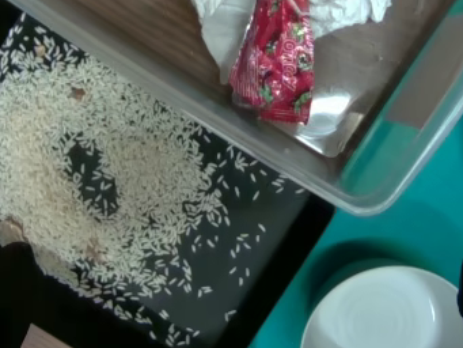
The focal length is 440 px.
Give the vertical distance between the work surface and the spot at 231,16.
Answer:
44 mm
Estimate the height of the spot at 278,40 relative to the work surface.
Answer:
57 mm
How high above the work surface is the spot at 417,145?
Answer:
95 mm
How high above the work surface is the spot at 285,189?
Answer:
0 mm
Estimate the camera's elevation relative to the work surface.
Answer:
321 mm
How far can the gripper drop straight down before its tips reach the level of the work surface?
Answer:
227 mm
